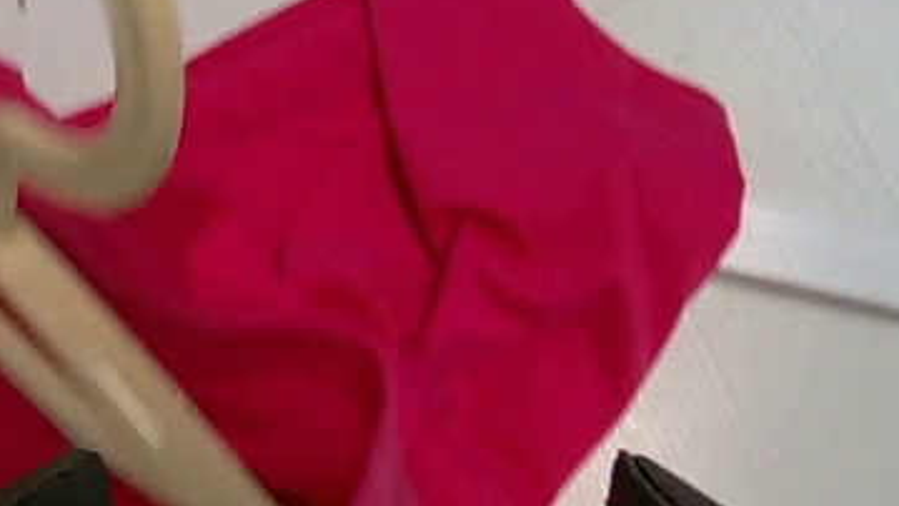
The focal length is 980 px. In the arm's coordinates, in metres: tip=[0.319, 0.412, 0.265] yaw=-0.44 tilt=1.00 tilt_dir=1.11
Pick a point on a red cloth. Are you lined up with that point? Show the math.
Red cloth: at (424, 246)
Where the gripper would land, going straight down: (362, 474)
Error right in the image ≈ 0.023 m
Error up in the image ≈ 0.087 m
Image right, in the arm's axes = (cos(yaw), sin(yaw)) = (cos(-0.44), sin(-0.44)) = (0.905, -0.426)
Image up, in the arm's axes = (-sin(yaw), cos(yaw)) = (0.426, 0.905)
Move = error right * image right + error up * image up = 0.023 * (0.905, -0.426) + 0.087 * (0.426, 0.905) = (0.058, 0.069) m
Target = tip + move = (0.319, 0.412) + (0.058, 0.069) = (0.377, 0.481) m
Length of the move = sqrt(0.058^2 + 0.069^2) = 0.090 m
Lined up (within 0.02 m)? 0.090 >= 0.02, so no
